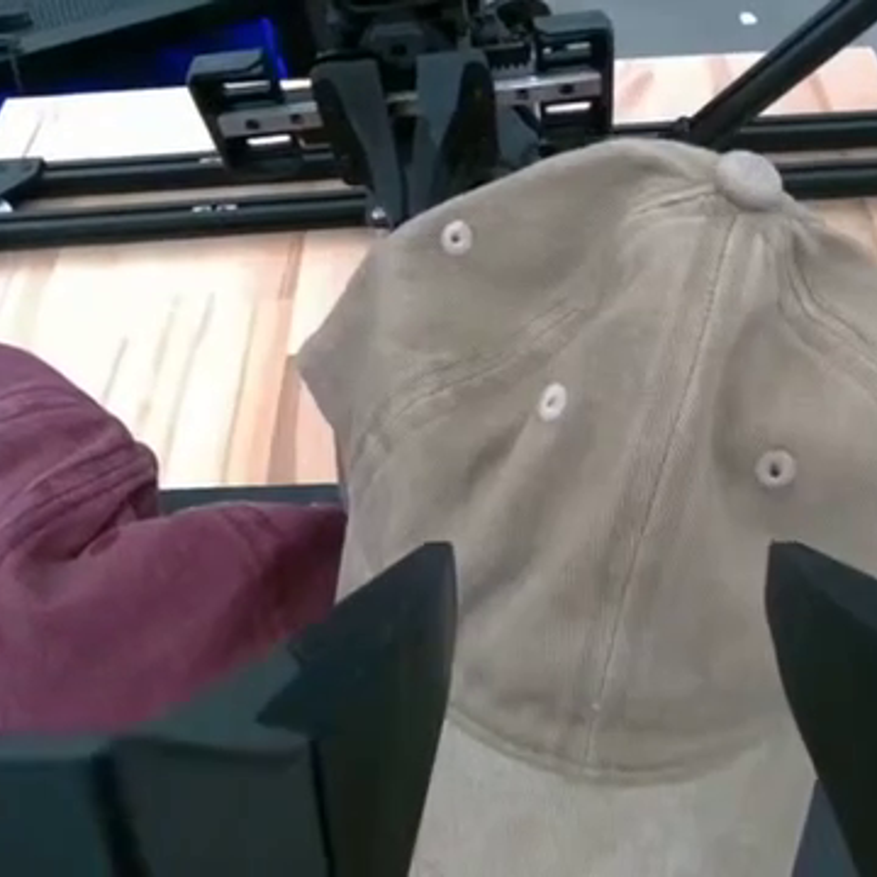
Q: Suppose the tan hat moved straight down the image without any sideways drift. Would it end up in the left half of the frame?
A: No.
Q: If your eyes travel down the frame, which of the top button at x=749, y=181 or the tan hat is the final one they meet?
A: The tan hat.
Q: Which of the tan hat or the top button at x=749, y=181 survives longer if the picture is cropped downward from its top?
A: The tan hat.
